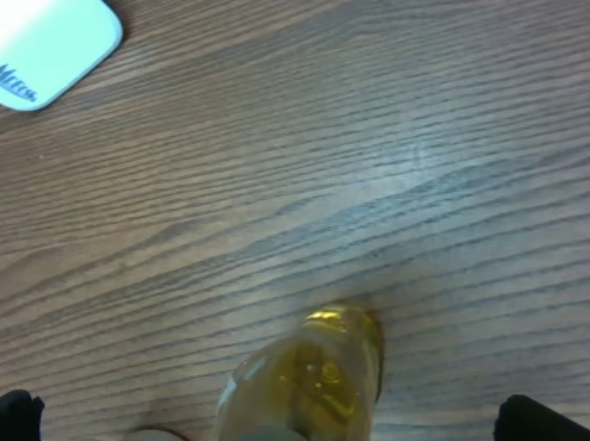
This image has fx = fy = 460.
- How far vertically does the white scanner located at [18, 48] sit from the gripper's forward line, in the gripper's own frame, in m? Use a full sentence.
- For the arm to point straight at the white scanner located at [18, 48], its up/down shift in the gripper's own frame is 0.069 m up.
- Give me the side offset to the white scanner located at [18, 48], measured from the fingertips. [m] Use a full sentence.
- The lateral offset of the white scanner located at [18, 48] from the gripper fingertips is 0.142 m to the left.
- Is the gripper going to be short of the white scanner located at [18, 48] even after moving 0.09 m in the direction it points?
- yep
